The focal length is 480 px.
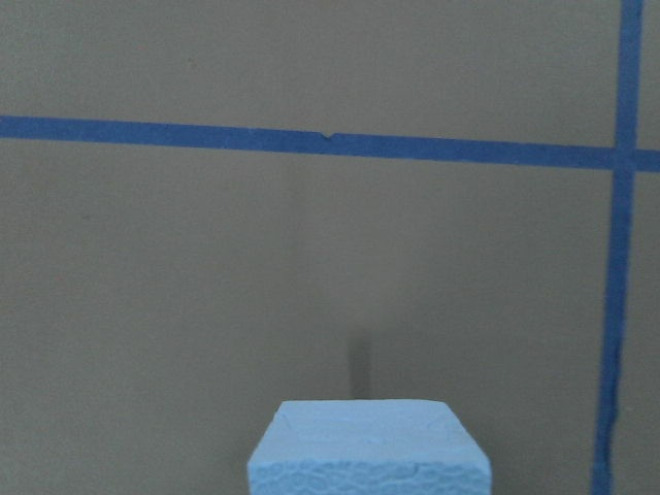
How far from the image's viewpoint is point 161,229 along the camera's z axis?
21.6 cm

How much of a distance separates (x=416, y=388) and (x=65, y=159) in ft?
0.621

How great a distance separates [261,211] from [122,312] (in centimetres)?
7.8

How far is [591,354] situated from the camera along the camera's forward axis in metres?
0.218

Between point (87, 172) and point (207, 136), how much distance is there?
2.24 inches

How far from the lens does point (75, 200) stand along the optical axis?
8.50 inches

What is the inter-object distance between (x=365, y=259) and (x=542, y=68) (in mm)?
118

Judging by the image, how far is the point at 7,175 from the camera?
216mm

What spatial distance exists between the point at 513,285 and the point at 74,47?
0.741 ft

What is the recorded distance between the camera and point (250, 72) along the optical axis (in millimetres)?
216

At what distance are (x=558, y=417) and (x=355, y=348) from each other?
0.098 metres

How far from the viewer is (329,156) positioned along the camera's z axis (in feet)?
0.711

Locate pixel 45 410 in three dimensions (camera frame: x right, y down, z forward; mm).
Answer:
(-129, 73, 216)

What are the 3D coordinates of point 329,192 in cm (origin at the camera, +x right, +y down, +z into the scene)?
(0.0, -2.6, 21.7)

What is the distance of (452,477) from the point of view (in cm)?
12.4

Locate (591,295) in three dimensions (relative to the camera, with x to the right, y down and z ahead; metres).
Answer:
(0.119, 0.021, 0.217)

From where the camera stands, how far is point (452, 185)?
21.7 cm

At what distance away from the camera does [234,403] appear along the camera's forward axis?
217 millimetres
